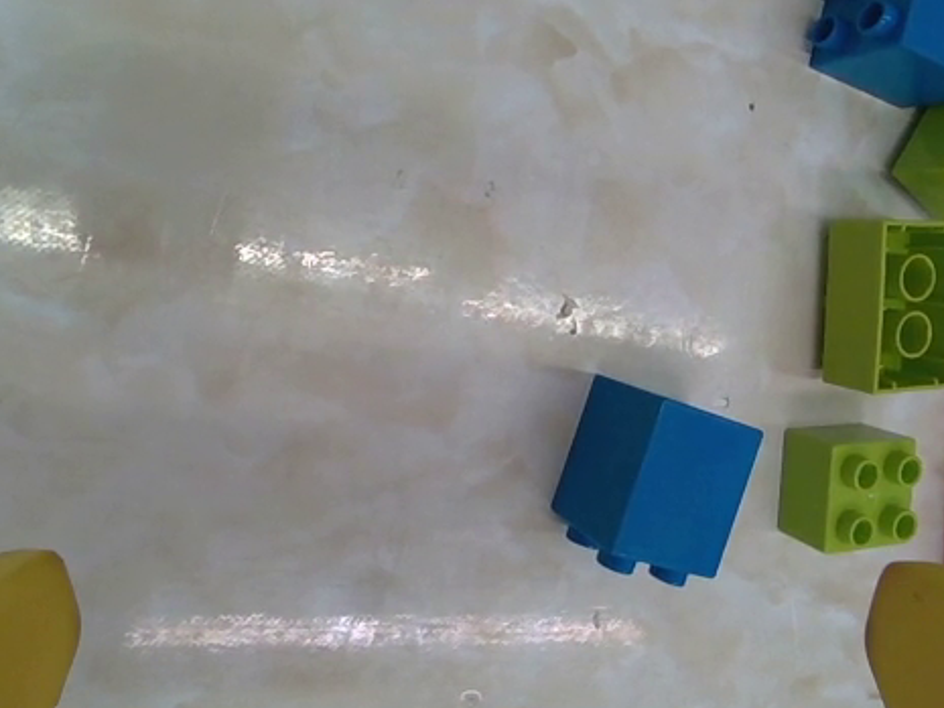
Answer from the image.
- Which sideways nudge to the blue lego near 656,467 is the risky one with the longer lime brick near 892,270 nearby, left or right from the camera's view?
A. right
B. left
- A
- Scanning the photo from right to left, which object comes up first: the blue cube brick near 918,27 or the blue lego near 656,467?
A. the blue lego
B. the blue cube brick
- B
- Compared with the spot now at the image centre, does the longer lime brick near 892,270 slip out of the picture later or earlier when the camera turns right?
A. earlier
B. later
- B
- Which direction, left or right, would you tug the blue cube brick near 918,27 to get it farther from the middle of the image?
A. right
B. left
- A
